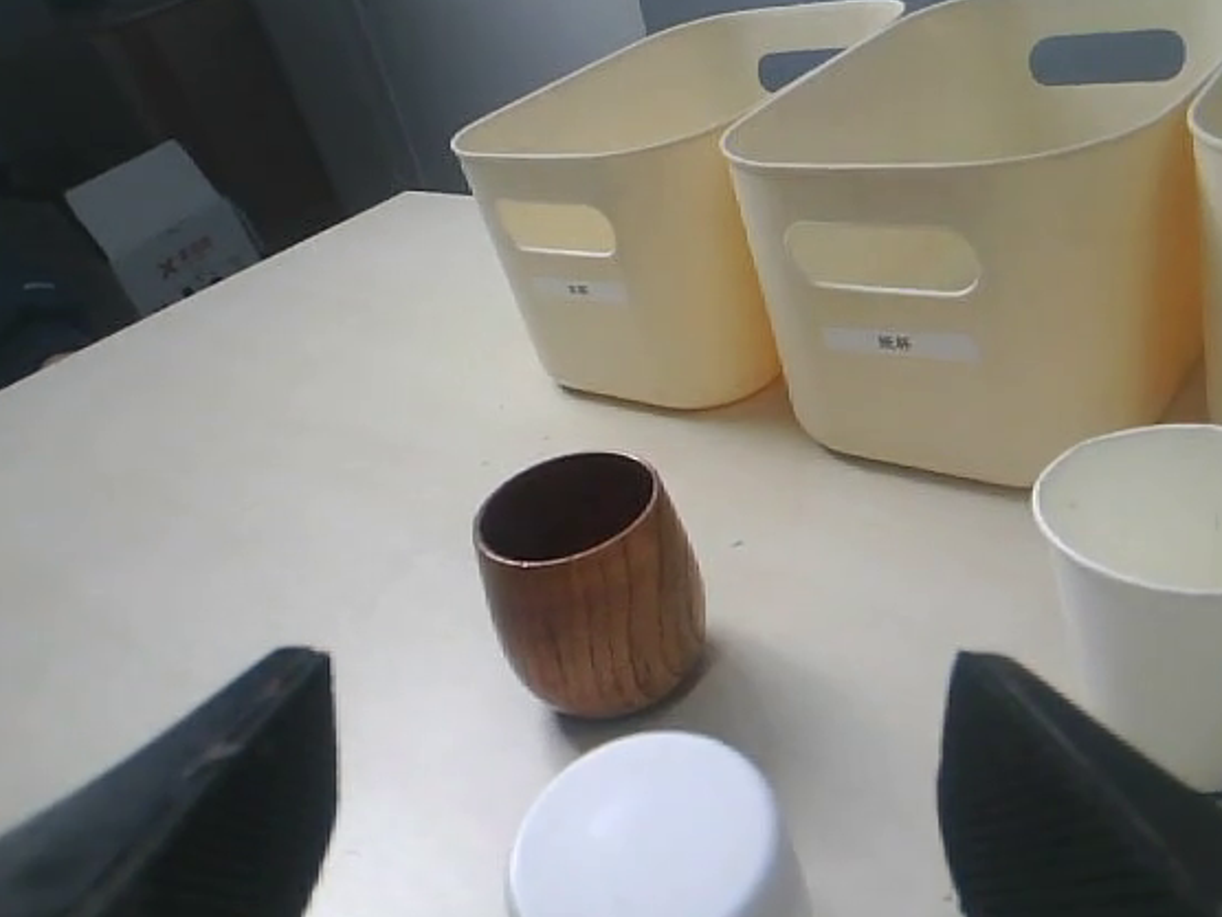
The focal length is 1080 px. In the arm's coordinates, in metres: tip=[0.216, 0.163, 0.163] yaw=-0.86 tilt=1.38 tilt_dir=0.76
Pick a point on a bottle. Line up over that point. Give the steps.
Bottle: at (656, 878)
Spot straight below the gripper: (710, 903)
Gap right in the picture: about -0.007 m
Gap up in the picture: about 0.004 m
Picture right, in the arm's axes = (cos(yaw), sin(yaw)) = (cos(-0.86), sin(-0.86)) = (0.652, -0.758)
Picture up, in the arm's axes = (-sin(yaw), cos(yaw)) = (0.758, 0.652)
Move = gap right * picture right + gap up * picture up = -0.007 * (0.652, -0.758) + 0.004 * (0.758, 0.652) = (-0.002, 0.008) m
Target = tip + move = (0.216, 0.163) + (-0.002, 0.008) = (0.214, 0.171) m
Distance to move = sqrt((-0.002)^2 + 0.008^2) = 0.008 m
Already lined up (within 0.02 m)? 0.008 < 0.02, so yes
